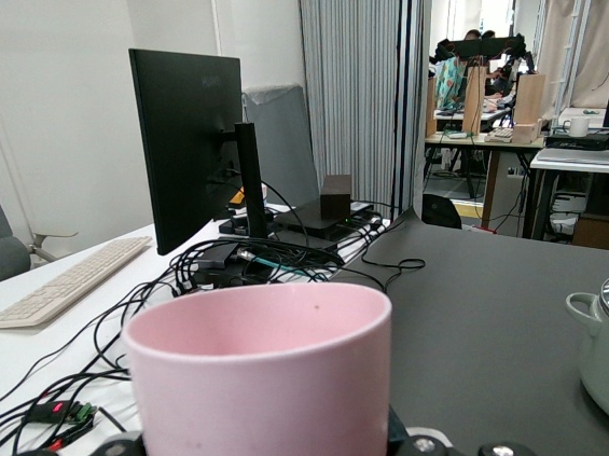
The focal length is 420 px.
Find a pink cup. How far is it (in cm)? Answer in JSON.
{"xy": [261, 408], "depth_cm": 9.2}
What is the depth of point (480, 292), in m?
0.834
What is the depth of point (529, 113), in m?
2.308
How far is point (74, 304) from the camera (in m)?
0.874
